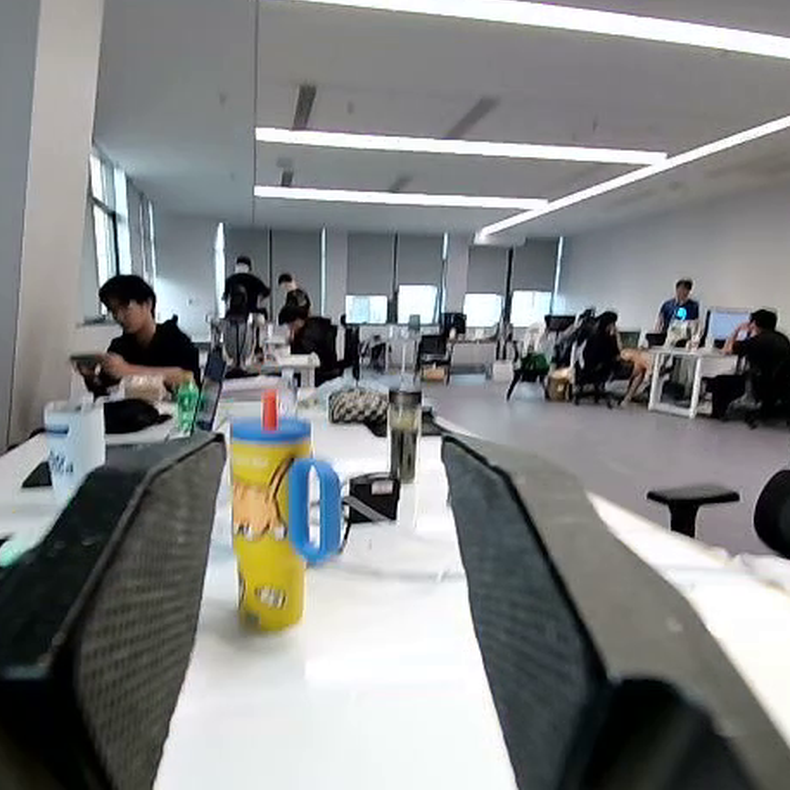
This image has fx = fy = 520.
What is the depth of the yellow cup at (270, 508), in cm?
54.4
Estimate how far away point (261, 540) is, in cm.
51.9
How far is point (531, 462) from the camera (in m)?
0.07
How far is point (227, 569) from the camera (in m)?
0.67
